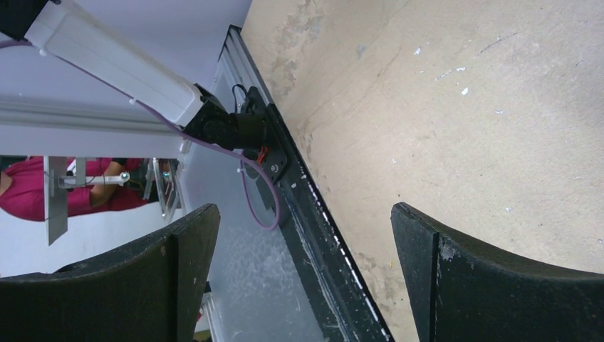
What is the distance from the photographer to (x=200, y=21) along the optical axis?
2.147 feet

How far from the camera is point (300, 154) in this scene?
491 mm

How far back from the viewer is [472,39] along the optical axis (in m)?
0.275

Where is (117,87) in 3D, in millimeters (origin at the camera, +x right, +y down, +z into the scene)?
(-243, -111, 389)

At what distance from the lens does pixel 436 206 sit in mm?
306

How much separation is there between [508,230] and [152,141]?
3.066 feet

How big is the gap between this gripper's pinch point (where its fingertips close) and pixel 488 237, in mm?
201

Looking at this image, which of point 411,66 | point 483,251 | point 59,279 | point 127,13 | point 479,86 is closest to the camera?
point 59,279

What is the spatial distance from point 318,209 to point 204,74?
0.512 metres

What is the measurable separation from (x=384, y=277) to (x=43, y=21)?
0.457m

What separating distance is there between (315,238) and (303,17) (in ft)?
1.125

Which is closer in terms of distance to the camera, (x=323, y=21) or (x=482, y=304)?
(x=482, y=304)

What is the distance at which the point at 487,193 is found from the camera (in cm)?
26.7

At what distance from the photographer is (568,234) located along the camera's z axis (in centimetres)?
22.2

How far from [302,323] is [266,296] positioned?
0.368 feet

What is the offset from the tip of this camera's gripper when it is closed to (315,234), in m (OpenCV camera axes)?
(0.014, 0.071, 0.306)

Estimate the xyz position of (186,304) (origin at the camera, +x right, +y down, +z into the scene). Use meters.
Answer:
(-0.043, 0.046, 0.109)

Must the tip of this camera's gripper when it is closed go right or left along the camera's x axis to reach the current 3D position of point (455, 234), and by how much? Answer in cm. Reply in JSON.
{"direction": "right", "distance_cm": 5.0}

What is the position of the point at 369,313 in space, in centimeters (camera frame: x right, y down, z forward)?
(7.6, 16.9, 37.5)

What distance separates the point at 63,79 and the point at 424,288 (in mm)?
803

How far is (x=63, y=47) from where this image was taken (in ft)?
1.095

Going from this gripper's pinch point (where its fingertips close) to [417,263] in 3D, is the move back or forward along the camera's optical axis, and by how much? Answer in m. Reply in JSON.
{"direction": "back", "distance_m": 0.034}

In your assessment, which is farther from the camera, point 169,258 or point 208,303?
point 208,303

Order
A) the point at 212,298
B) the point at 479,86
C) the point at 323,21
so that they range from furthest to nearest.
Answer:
1. the point at 212,298
2. the point at 323,21
3. the point at 479,86

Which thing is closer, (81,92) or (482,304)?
(482,304)

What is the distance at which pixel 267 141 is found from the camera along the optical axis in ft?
1.791

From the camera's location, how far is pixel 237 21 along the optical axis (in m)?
0.684
